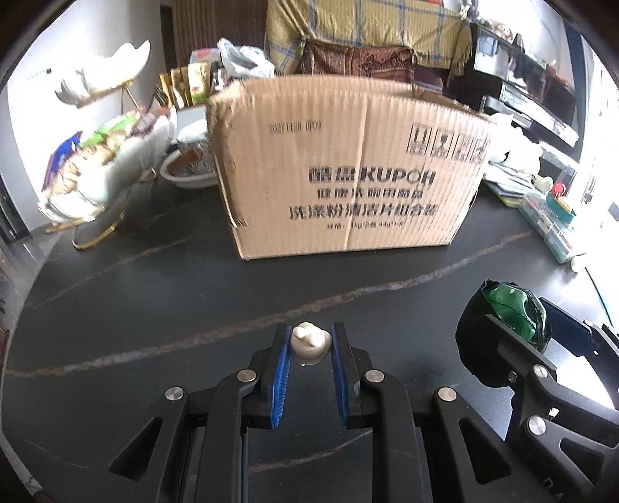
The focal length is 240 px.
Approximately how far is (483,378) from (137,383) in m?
0.250

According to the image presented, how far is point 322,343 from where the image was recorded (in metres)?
0.102

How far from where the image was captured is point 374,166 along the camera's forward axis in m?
0.158

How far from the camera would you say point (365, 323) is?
0.188m

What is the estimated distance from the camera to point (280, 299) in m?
0.203

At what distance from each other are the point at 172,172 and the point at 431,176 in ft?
1.224

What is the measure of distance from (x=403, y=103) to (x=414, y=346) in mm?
180

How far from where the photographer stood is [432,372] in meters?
0.157

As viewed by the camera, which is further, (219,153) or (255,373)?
(219,153)

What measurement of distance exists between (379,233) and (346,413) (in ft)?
0.585

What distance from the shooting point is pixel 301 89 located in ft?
0.697

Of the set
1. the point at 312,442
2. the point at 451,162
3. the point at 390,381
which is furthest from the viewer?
the point at 451,162

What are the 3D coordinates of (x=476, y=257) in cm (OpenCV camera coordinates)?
(19.6, -1.4, 23.2)

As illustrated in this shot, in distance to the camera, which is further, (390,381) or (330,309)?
(330,309)

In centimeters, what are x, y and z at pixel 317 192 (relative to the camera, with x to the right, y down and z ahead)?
(0.6, -5.8, 17.4)

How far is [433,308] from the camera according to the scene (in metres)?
0.194

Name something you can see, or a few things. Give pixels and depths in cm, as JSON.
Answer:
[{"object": "small cream figurine", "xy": [310, 343], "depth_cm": 9.8}, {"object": "open cardboard box", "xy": [348, 170], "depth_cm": 16.1}]

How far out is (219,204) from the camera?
0.292m
